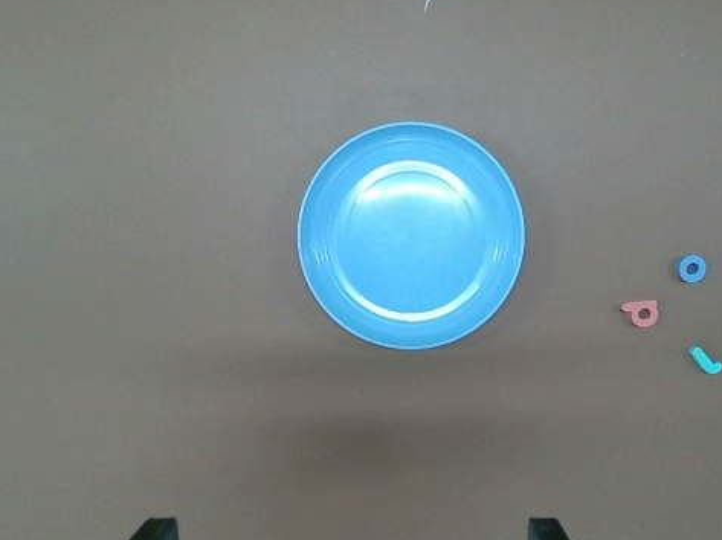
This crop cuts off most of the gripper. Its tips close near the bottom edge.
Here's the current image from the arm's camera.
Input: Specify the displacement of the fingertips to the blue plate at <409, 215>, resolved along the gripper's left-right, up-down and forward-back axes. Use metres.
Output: 0.025m to the right / 0.111m up / 0.378m forward
